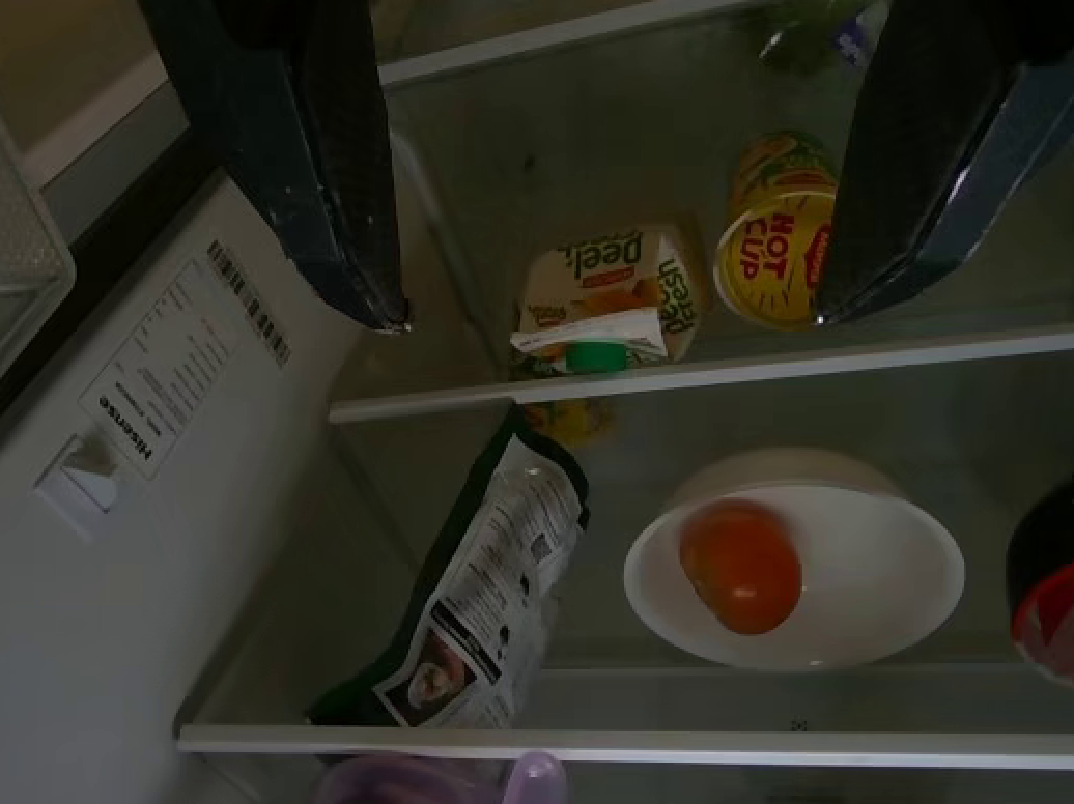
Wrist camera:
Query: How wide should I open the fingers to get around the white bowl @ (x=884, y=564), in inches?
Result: approximately 6.4 in
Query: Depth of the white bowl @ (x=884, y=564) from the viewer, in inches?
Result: approximately 16.9 in
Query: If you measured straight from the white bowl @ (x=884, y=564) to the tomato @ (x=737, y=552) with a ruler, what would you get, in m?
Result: approximately 0.080 m
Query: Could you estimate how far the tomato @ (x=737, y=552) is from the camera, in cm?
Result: approximately 42.4 cm
